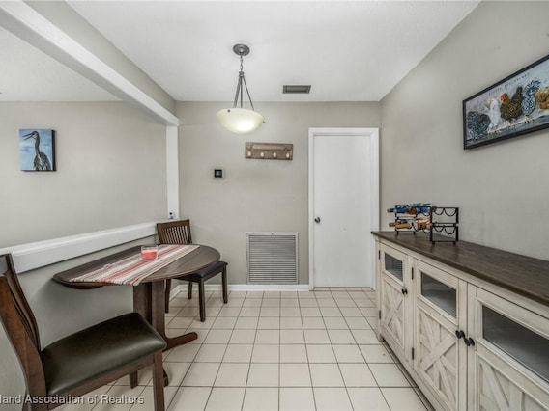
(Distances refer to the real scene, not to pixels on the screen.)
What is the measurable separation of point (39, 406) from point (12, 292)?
0.49 meters

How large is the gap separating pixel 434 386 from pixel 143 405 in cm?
173

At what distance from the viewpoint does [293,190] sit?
2920 millimetres

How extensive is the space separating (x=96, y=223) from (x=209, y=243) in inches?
48.5

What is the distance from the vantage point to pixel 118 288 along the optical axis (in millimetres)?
1899

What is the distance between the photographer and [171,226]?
8.43 feet

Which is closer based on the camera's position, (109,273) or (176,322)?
(109,273)

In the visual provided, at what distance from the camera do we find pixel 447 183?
1722 mm

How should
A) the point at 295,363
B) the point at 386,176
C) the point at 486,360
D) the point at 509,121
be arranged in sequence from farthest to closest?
1. the point at 386,176
2. the point at 295,363
3. the point at 509,121
4. the point at 486,360

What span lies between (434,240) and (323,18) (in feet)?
5.88

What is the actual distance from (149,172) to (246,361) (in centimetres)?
225

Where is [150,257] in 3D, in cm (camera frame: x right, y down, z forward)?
(-96, 40, 168)

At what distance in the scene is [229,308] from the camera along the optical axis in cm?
249

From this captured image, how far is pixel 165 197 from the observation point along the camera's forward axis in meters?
2.83

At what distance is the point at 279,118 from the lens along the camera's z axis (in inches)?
114

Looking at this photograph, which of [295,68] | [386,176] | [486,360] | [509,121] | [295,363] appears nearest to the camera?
[486,360]

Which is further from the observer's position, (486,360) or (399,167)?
(399,167)

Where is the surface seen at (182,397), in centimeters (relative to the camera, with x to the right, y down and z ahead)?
(-59, 124, 139)

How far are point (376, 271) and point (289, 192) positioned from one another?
4.75ft

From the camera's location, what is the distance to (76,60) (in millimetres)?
1461

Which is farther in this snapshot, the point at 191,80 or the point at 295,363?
the point at 191,80

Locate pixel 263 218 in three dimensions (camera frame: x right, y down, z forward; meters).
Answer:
(-0.14, 0.18, 2.94)

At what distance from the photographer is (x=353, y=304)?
100 inches
